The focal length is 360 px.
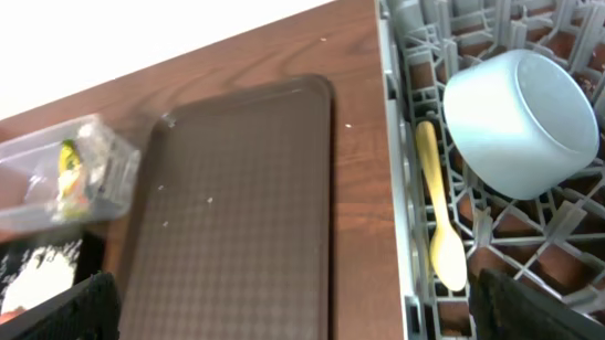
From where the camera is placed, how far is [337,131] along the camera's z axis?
0.436 meters

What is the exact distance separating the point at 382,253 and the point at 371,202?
55 millimetres

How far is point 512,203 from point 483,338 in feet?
0.847

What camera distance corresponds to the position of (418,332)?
249 mm

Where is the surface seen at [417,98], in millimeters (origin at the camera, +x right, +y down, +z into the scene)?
(127, -79, 402)

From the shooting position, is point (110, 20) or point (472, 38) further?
point (110, 20)

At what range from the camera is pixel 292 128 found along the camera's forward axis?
1.525ft

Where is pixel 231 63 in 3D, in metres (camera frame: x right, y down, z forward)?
(-0.113, -0.170, 0.567)

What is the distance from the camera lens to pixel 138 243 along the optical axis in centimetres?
49.1

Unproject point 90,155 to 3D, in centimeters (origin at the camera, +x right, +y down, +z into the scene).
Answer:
(-31.3, -2.2, 51.4)

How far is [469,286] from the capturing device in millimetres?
306

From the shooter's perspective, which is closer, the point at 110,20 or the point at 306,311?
the point at 306,311

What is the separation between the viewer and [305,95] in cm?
47.8

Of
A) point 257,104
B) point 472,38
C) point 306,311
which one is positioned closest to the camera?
point 306,311

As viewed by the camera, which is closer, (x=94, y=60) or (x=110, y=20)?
(x=110, y=20)

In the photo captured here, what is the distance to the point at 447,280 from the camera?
1.018ft

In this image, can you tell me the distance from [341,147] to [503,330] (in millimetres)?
347

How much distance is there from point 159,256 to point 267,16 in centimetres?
39.2

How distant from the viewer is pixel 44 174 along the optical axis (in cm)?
65.4

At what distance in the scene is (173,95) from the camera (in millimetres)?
595

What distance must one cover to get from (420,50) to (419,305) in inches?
11.44

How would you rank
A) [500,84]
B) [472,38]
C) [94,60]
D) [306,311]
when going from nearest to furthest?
1. [500,84]
2. [306,311]
3. [472,38]
4. [94,60]

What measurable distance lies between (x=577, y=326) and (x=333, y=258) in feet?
1.042
